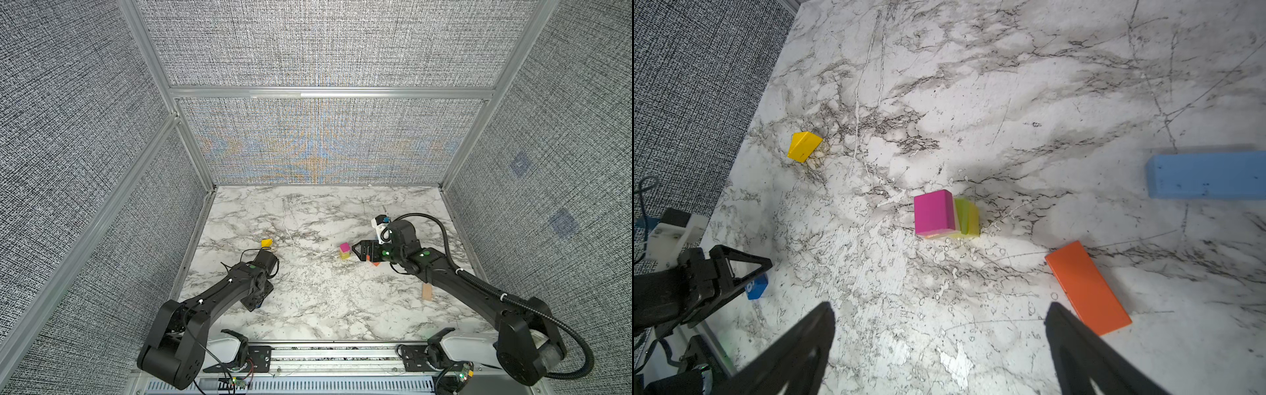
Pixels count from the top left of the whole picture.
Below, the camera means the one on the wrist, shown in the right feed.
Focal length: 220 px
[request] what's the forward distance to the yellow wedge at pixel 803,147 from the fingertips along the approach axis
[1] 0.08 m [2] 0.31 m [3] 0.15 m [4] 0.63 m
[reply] 2
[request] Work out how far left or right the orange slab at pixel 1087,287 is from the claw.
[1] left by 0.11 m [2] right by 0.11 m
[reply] 2
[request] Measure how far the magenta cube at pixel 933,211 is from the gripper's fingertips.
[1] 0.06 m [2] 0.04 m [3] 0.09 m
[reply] 3
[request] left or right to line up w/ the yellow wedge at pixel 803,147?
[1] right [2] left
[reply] 2
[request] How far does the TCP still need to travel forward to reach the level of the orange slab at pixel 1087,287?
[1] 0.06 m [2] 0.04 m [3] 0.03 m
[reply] 1
